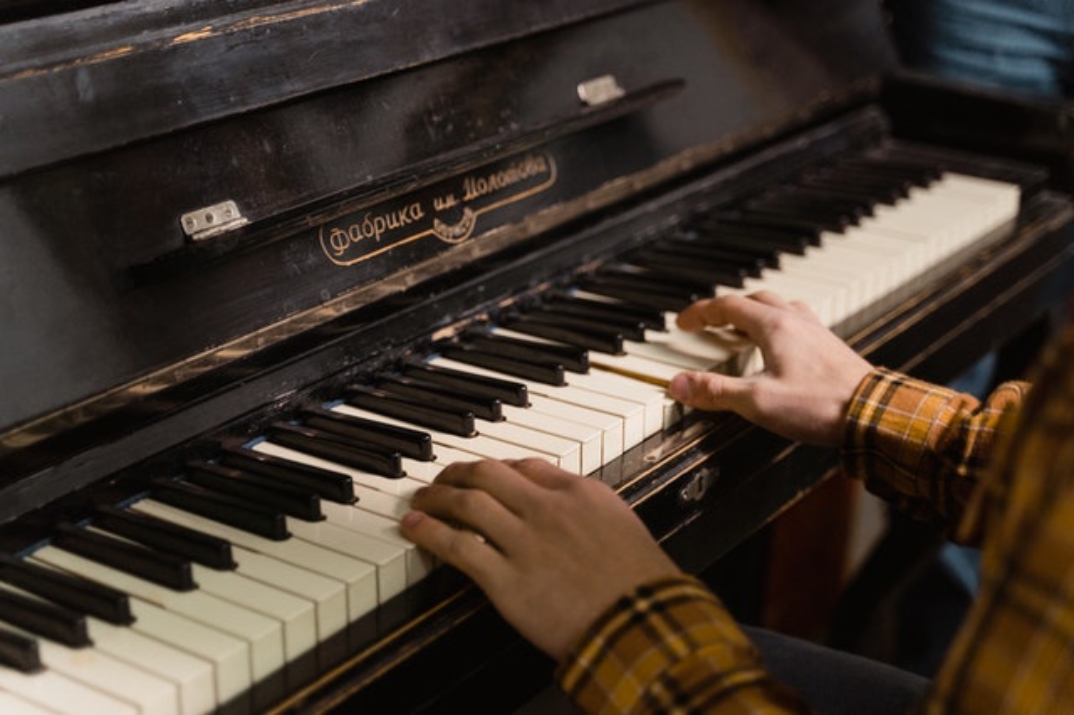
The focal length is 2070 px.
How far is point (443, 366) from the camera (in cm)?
127.8
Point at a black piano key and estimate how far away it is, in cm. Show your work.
Pixel: (166, 537)
Edge pixels: (94, 512), (234, 559)
Size in pixels = √((234 - 94)² + (559 - 512)²) = 148 px
Real size ≈ 7.5 cm
Distance = focal length × real size / size in pixels = 2070 × 7.5 / 148 = 104.9 cm
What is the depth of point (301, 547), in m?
1.053
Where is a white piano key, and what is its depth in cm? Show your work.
Pixel: (187, 606)
Edge pixels: (39, 549), (281, 650)
Size in pixels = √((281 - 39)² + (650 - 549)²) = 262 px
Real size ≈ 12.5 cm
Distance = focal length × real size / size in pixels = 2070 × 12.5 / 262 = 98.8 cm
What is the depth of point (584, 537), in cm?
102.4
